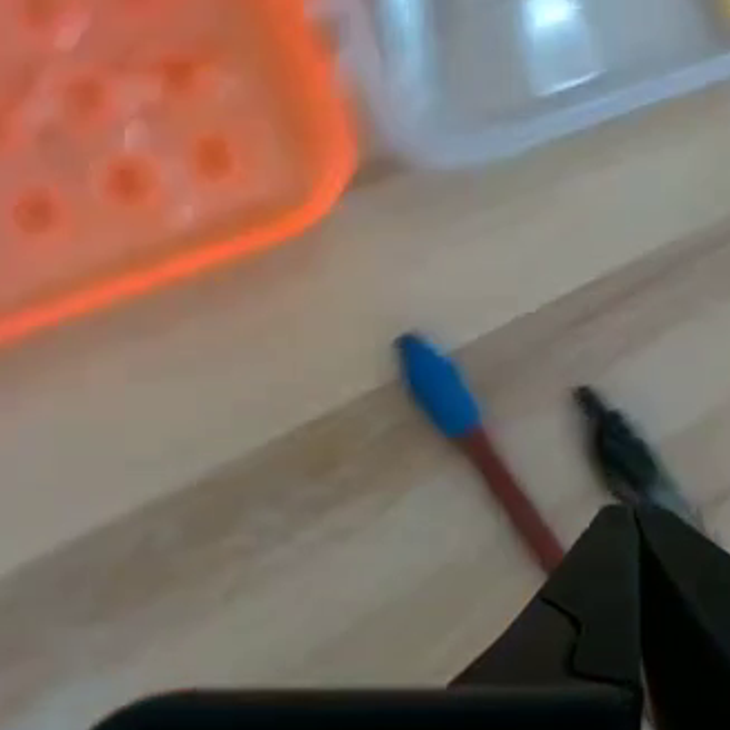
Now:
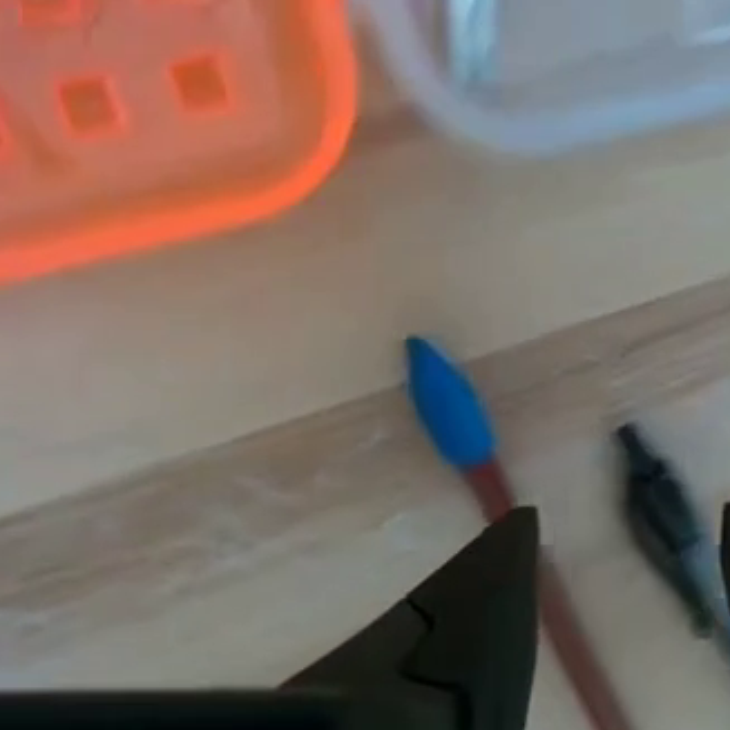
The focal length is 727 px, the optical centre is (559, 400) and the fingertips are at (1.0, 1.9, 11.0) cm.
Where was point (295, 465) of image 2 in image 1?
[320, 460]
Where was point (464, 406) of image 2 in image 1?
[453, 389]
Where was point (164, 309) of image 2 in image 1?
[196, 338]
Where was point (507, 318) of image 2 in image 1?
[473, 312]
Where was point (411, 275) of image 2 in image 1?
[396, 286]
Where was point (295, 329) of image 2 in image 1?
[307, 342]
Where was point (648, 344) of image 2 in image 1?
[589, 320]
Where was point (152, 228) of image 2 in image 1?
[186, 272]
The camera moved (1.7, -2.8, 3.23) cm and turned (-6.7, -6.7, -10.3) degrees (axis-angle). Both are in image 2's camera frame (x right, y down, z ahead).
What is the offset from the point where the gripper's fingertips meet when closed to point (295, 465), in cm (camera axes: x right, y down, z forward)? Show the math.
Match in image 1: (320, 460)
Lens distortion: small
With the camera's turn undone = (320, 460) rotated by (6.7, 6.7, 10.3) degrees = (412, 340)
Parallax in y = 340 - 465 = -125 px
Pixels from centre = 340 - 400 = -60 px
Depth = (focal length × move down - pixels from centre × move ahead) / parallax = (727 × (-2.8) - (-60) × 3.23) / (-125) = (-2035.6 - (-193.8)) / (-125) = -1841.8 / (-125) = 14.7 cm
Right of the camera = (x - centre x) × depth / focal length = (295 - 559) × 14.7 / 727 = -5.3 cm
Down from the camera = (y - centre y) × depth / focal length = (465 - 400) × 14.7 / 727 = 1.3 cm
Offset = (right, down, depth) - fingertips = (-5.3, 1.3, 14.7) - (1.0, 1.9, 11.0) = (-6.3, -0.6, 3.7) cm
Between the fingers? no
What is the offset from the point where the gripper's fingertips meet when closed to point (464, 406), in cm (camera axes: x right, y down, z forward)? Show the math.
Match in image 1: (453, 389)
Lens distortion: small
With the camera's turn undone = (453, 389) rotated by (6.7, 6.7, 10.3) degrees = (549, 293)
Parallax in y = 293 - 406 = -113 px
Pixels from centre = 293 - 400 = -107 px
Depth = (focal length × move down - pixels from centre × move ahead) / parallax = (727 × (-2.8) - (-107) × 3.23) / (-113) = (-2035.6 - (-345.61)) / (-113) = -1689.99 / (-113) = 15.0 cm
Right of the camera = (x - centre x) × depth / focal length = (464 - 559) × 15.0 / 727 = -2.0 cm
Down from the camera = (y - centre y) × depth / focal length = (406 - 400) × 15.0 / 727 = 0.1 cm
Offset = (right, down, depth) - fingertips = (-2.0, 0.1, 15.0) - (1.0, 1.9, 11.0) = (-3.0, -1.8, 4.0) cm
Between the fingers? no
